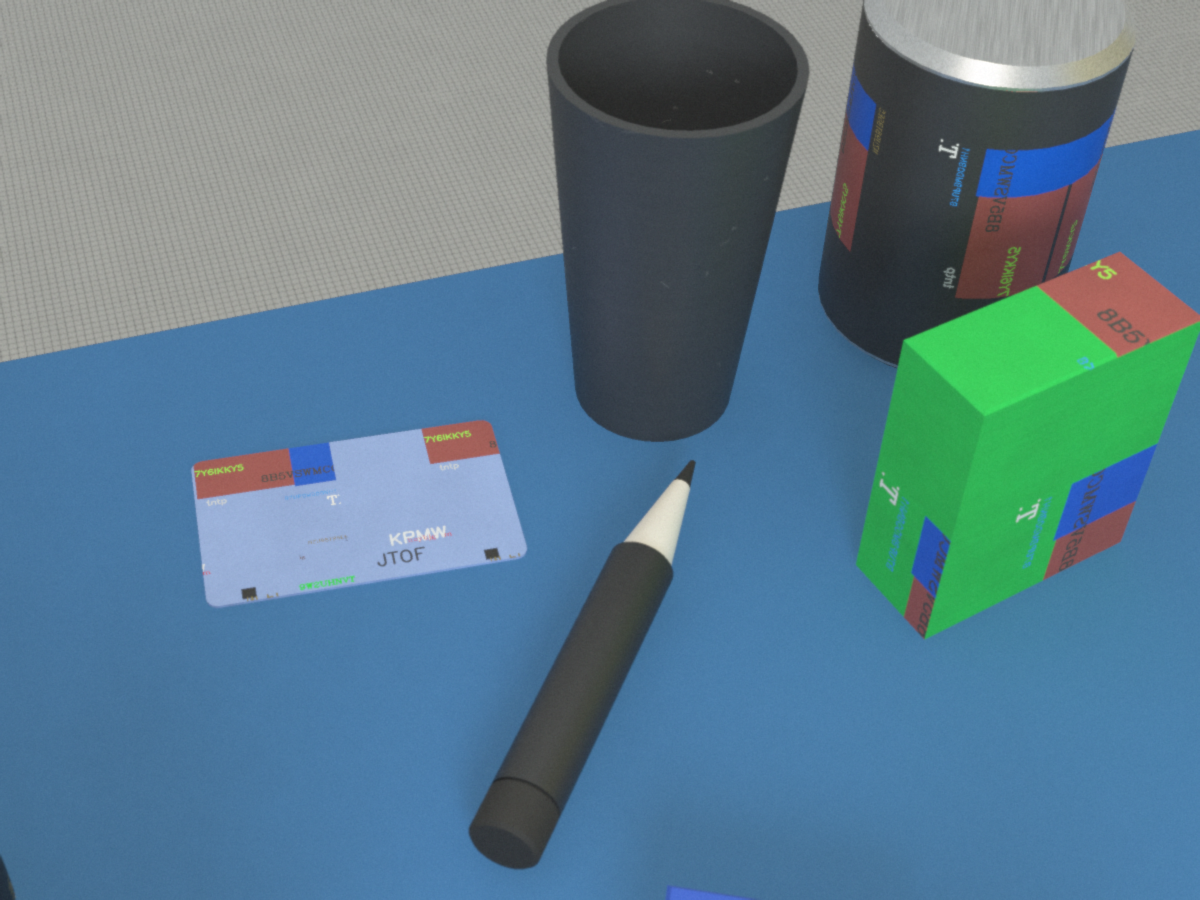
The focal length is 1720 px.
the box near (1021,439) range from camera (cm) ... 41
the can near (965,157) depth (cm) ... 46
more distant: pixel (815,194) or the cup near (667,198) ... pixel (815,194)
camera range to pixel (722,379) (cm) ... 49
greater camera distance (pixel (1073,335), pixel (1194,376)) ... pixel (1194,376)
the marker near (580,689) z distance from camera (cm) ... 41
